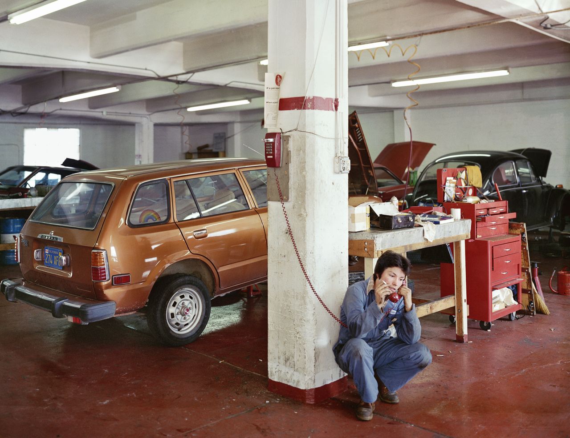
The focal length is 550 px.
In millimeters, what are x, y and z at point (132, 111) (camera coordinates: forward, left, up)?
(19719, 5502, 3882)

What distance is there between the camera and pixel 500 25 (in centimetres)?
1026

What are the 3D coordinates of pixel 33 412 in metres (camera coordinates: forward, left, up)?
(3.78, 1.75, -1.34)

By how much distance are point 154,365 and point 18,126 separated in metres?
17.2

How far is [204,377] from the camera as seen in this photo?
4387 millimetres

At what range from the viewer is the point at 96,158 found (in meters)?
21.6

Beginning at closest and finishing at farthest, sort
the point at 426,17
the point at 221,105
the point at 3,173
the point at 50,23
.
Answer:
1. the point at 426,17
2. the point at 50,23
3. the point at 3,173
4. the point at 221,105

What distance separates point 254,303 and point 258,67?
27.8 ft

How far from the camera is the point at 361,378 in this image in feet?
11.8

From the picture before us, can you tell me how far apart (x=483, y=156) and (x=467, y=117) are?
7169 mm

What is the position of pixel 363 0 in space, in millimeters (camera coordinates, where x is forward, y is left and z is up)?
(7641, -1096, 3065)

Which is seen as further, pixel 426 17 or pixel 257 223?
pixel 426 17

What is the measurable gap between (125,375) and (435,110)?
15108mm

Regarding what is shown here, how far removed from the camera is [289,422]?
3562 mm

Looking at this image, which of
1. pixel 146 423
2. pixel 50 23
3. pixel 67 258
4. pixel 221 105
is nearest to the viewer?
pixel 146 423

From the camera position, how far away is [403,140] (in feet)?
58.8

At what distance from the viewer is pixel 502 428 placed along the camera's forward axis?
3.46 meters

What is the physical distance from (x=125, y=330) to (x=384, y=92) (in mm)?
12910

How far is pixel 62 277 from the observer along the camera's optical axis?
490 cm

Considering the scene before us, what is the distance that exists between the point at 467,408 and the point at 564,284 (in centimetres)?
405

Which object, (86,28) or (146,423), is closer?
(146,423)

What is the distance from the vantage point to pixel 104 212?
4.81m

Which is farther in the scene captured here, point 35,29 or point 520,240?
point 35,29
